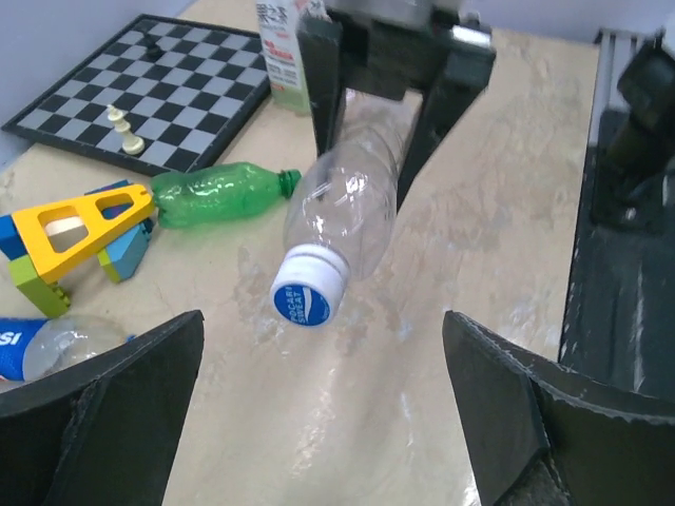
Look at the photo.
1. If the items were listed from top to bottom as they appear in the image, would the green bottle near [233, 190] come before the white cap near [310, 284]?
yes
2. Judging by the camera image, is 'the gripper is not to the right of the green bottle near [233, 190]' true or false?
false
3. Starting at the camera, which would the arm touch after the shorter straight move, the white cap near [310, 284] or the green bottle near [233, 190]?
the white cap
